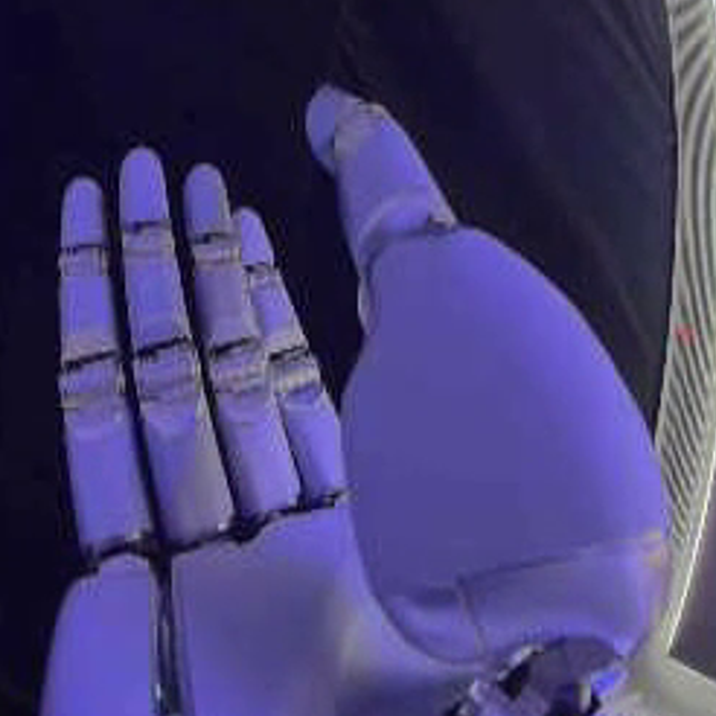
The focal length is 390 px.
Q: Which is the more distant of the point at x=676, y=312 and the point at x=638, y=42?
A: the point at x=676, y=312
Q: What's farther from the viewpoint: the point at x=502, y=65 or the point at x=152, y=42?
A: the point at x=502, y=65
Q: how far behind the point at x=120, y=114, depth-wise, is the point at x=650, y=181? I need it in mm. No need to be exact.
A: 533 millimetres
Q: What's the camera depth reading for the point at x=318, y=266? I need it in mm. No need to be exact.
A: 560 millimetres
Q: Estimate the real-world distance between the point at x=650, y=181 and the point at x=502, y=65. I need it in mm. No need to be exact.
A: 691 millimetres
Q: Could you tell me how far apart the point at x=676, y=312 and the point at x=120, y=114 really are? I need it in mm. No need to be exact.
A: 1580 millimetres
